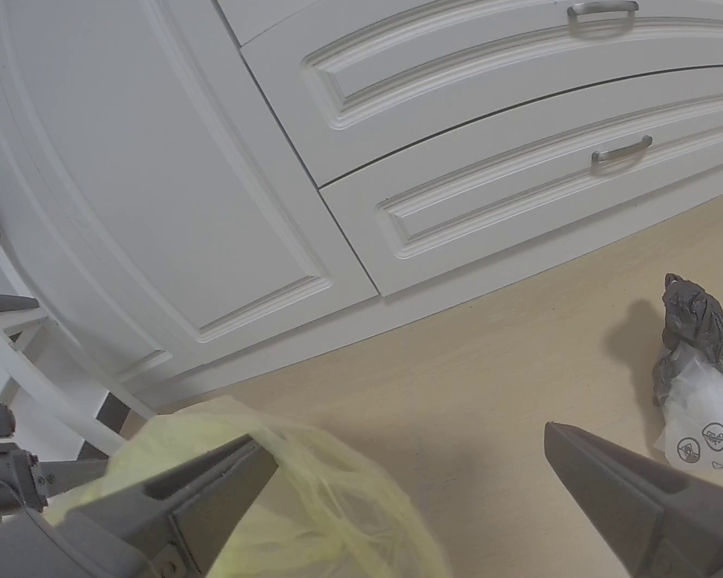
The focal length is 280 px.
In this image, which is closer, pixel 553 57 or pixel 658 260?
pixel 553 57

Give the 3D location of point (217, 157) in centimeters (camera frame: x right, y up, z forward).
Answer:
(-17.6, 15.5, 30.9)

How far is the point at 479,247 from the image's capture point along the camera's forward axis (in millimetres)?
364

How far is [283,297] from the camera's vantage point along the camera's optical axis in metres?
0.44

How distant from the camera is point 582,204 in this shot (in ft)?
1.02

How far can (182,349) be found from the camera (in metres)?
0.52

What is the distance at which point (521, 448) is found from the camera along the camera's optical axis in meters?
0.24

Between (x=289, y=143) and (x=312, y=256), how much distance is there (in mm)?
149

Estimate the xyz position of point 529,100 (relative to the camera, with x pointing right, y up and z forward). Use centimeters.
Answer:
(18.1, 21.6, 24.4)

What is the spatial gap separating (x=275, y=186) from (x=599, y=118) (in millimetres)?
414

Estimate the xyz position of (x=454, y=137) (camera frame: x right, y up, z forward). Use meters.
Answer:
(0.100, 0.171, 0.282)

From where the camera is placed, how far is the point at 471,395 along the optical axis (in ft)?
1.05

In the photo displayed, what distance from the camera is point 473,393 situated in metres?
0.32

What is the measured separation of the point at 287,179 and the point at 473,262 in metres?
0.28

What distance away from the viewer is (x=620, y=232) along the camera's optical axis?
1.119 ft

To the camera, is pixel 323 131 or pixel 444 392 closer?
pixel 323 131

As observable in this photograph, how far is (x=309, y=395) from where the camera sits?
464 millimetres

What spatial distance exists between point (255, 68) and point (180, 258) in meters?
0.28

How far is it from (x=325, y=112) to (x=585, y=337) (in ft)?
1.34

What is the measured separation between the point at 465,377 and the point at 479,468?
12.2 cm

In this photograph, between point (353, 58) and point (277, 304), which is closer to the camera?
point (353, 58)
